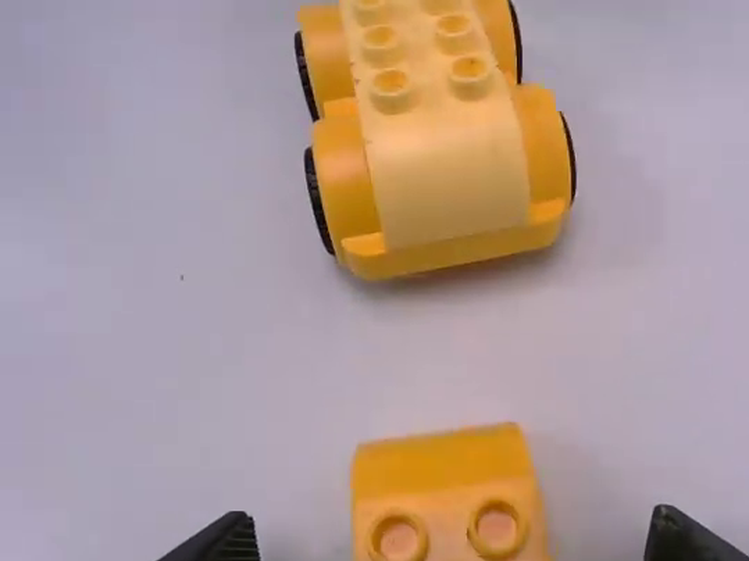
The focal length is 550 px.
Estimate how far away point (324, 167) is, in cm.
11.3
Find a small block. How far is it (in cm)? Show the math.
Pixel: (450, 543)
Edge pixels: (353, 548), (547, 544)
Apparent size = √((547 − 353)² + (548 − 544)²) = 194 px
Real size ≈ 3.0 cm
Depth = focal length × real size / apparent size = 550 × 3.0 / 194 = 8.5 cm
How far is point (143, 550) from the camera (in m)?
0.11
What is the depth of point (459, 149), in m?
0.11
